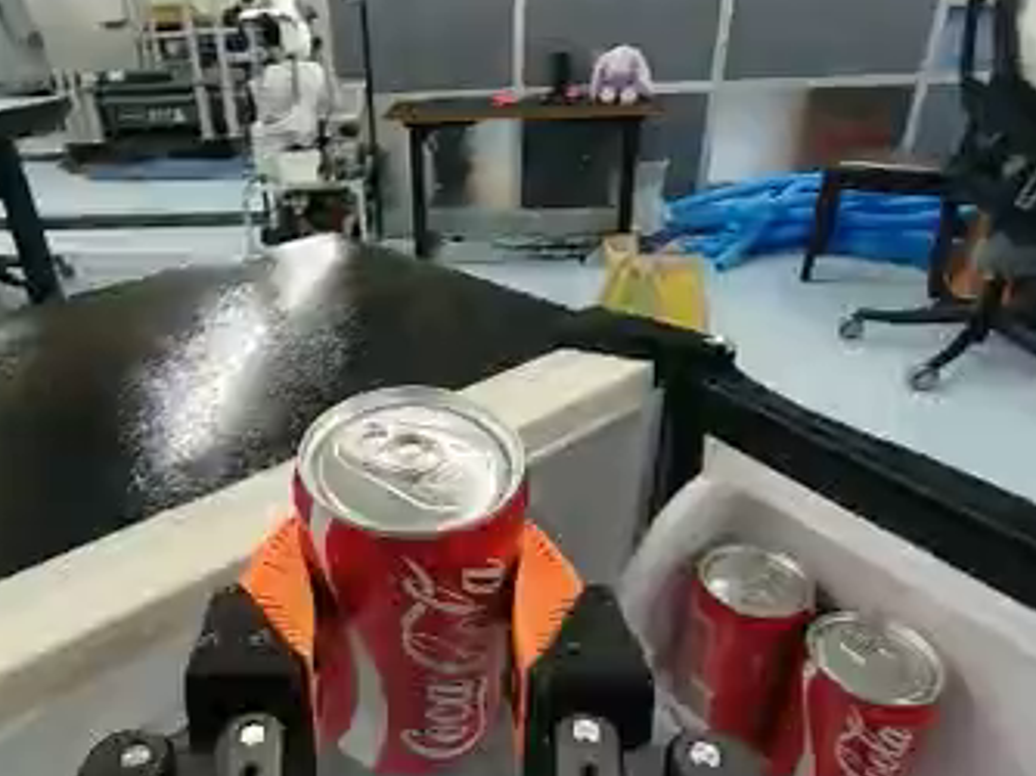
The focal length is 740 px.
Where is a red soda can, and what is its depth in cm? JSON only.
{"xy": [410, 476], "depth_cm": 17.9}
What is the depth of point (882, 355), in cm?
229.3
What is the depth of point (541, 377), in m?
0.411
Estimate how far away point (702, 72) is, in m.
3.322
